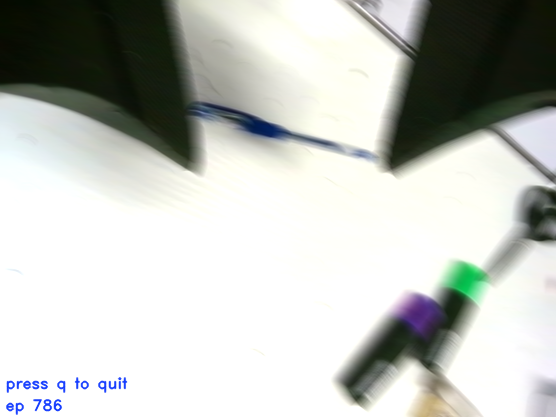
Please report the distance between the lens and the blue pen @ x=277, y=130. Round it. 25 cm
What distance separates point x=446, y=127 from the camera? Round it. 9 cm
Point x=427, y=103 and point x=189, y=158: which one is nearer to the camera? point x=427, y=103
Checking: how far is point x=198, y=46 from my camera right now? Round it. 24 cm
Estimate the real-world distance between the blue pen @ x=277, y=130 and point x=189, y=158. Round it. 13 cm
